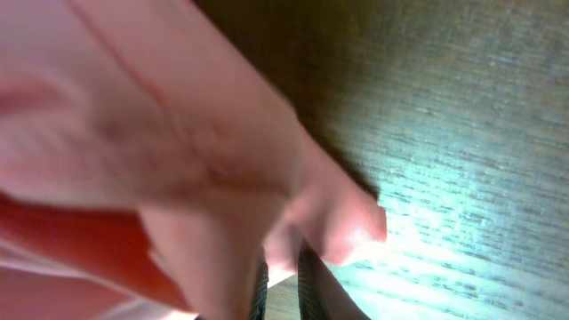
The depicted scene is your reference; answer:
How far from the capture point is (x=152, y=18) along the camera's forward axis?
62mm

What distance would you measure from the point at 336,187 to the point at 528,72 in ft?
0.169

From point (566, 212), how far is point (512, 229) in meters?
0.014

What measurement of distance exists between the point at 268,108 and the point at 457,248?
0.073 metres

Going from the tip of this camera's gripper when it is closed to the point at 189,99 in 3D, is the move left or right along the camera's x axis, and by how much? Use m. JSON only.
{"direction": "left", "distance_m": 0.022}

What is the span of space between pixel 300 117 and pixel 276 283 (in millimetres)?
65

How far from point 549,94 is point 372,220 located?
0.170 feet

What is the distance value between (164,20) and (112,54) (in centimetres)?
1.5

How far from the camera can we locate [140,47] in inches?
2.55

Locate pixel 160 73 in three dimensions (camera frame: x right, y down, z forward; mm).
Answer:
(-28, -20, 67)

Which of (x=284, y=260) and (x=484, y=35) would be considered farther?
(x=284, y=260)

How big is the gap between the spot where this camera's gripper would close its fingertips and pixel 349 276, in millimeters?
25

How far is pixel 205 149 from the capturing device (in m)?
0.075

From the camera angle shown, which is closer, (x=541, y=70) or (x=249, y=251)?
(x=541, y=70)

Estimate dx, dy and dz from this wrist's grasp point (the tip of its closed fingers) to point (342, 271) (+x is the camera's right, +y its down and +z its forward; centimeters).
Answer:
(2.1, 0.4, 0.4)

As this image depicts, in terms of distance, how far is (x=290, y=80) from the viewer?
71mm

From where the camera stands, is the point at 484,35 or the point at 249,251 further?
the point at 249,251

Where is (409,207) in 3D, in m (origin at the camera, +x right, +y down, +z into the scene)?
(0.037, 0.014, 0.084)

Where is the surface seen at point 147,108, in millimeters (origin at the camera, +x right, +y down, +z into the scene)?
(-33, -12, 70)

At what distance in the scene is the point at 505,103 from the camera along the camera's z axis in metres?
0.068

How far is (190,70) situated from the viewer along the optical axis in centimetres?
6.7

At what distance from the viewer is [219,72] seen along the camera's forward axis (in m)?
0.067

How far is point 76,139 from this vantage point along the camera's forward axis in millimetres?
75

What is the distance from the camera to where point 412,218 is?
8.5cm
